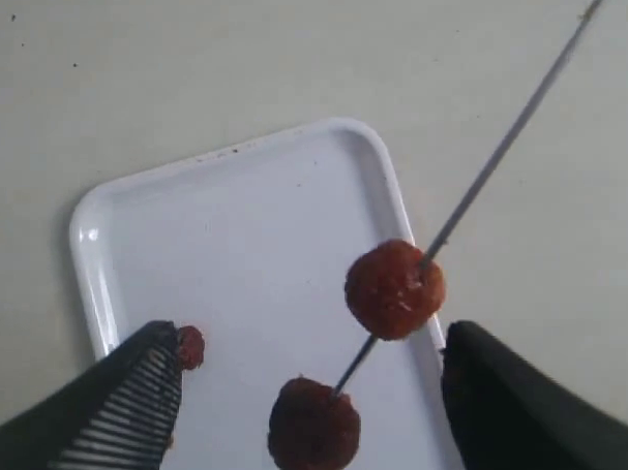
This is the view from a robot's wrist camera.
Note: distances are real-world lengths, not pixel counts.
Question: Can you estimate how far point x=181, y=219 is from point x=52, y=76? Tell me briefly.
Answer: That's roughly 12.3 cm.

Question: Can you estimate how far point x=86, y=283 is from point x=501, y=220? Tell me briefly.
Answer: That's roughly 24.2 cm.

Question: Can you estimate how far point x=237, y=283 is from point x=291, y=276? Tell me briefly.
Answer: That's roughly 3.2 cm.

Question: How far is point x=52, y=76 from where the picture was taken? Tell me briefly.
Answer: Its depth is about 31.5 cm.

Question: How far does the camera sit from point x=591, y=144? Tell me briefly.
Answer: Its depth is about 28.8 cm.

Question: Are the camera and point x=86, y=283 less than 50 cm apart? Yes or no?
Answer: Yes

Question: What's the camera's distance to point x=291, y=276? Tell me briefly.
Answer: Approximately 29.8 cm.

